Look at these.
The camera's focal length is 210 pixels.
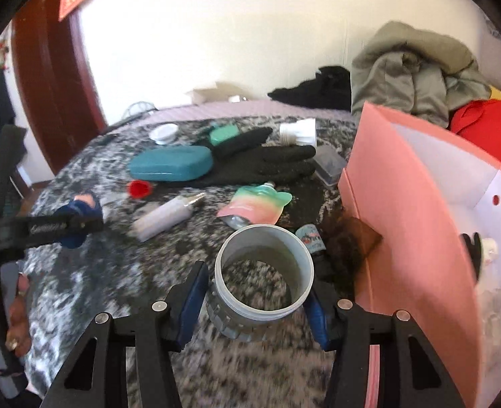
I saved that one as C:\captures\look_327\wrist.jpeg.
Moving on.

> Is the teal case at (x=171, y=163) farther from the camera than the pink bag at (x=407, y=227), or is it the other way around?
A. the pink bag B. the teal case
B.
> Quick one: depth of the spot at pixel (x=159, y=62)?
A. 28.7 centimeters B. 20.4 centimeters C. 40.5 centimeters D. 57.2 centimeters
D.
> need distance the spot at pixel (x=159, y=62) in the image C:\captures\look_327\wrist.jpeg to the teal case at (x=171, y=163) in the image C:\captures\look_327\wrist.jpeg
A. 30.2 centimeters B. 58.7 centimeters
B.
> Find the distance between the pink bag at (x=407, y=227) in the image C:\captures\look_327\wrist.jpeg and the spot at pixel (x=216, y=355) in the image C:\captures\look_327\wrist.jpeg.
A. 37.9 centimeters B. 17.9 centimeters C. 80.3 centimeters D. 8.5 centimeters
B.
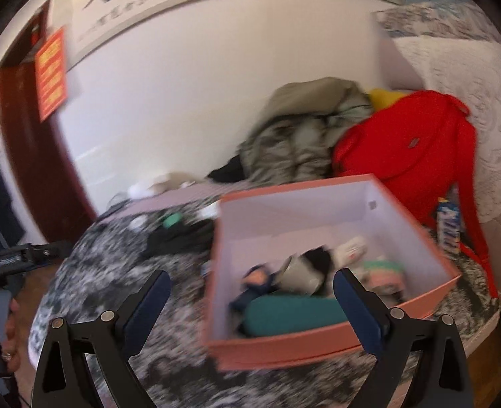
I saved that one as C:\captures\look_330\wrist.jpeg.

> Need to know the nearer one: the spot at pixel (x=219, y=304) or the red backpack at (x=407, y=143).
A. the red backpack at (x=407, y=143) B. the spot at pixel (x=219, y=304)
B.
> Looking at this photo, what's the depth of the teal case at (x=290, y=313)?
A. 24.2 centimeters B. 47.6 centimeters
A.
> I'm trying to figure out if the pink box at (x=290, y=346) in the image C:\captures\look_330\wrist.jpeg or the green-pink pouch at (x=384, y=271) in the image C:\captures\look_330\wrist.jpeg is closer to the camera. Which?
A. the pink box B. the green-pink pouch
A.
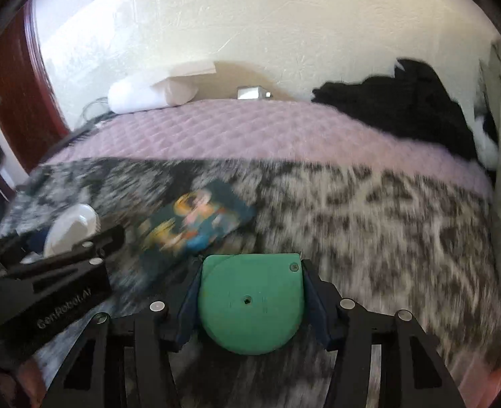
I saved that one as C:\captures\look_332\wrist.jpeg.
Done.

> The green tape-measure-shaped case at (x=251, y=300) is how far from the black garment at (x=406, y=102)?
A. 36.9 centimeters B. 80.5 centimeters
A.
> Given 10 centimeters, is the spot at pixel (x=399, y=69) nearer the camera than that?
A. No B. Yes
A.
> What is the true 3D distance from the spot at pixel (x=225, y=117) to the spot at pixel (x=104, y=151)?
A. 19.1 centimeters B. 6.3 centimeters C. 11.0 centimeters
A.
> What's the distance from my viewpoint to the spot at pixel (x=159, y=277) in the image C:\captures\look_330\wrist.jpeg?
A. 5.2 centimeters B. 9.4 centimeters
B.
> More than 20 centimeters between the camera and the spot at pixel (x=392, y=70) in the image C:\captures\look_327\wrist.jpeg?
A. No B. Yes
B.
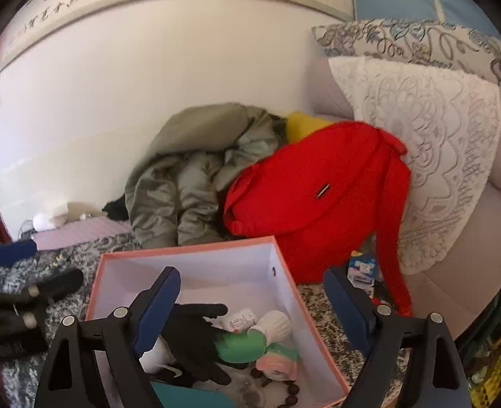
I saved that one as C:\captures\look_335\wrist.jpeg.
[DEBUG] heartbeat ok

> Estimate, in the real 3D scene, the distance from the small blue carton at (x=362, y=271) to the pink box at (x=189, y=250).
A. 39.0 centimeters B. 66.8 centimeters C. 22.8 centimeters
A.
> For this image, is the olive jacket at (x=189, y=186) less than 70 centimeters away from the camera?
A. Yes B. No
A.
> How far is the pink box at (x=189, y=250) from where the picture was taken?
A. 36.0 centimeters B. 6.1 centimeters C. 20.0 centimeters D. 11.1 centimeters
A.
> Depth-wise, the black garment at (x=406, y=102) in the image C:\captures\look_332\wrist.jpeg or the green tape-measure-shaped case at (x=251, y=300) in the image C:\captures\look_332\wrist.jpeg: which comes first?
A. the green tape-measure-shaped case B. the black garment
A.
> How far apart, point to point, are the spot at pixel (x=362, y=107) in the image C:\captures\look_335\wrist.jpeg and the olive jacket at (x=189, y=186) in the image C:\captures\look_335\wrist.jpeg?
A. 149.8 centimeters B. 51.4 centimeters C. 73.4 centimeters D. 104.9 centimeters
B.
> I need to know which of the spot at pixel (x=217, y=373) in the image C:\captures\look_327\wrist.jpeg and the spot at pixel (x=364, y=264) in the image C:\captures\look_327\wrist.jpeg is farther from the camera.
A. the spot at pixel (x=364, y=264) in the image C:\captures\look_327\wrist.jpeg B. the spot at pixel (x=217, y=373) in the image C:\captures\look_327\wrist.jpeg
A.
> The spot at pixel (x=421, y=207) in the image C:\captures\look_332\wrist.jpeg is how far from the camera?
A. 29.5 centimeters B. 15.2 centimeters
B.
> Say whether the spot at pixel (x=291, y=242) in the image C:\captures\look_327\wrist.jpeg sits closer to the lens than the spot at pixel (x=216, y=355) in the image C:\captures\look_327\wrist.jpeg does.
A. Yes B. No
A.
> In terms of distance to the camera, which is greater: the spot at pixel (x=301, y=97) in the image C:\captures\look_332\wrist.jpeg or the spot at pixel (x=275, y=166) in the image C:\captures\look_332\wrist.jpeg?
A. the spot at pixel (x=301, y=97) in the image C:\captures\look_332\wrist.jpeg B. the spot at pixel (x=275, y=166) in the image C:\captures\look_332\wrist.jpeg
A.
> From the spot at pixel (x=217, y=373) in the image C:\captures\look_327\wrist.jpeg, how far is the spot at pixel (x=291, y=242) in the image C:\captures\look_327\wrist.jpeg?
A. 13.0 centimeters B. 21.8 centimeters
A.
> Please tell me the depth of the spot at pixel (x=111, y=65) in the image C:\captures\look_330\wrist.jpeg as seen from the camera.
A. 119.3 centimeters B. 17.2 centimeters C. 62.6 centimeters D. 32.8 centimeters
C.
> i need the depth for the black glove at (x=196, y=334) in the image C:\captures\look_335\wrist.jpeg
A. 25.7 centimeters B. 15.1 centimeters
A.
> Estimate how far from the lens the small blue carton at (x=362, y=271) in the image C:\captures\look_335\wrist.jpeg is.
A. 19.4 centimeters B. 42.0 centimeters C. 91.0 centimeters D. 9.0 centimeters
B.
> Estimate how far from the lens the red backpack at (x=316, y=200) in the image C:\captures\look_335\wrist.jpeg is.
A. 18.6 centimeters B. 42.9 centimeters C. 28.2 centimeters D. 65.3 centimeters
B.
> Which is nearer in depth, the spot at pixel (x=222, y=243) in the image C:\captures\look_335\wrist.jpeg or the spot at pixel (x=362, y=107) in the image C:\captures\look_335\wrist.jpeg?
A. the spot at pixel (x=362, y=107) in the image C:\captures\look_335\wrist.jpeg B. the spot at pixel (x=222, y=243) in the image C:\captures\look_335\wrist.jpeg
B.
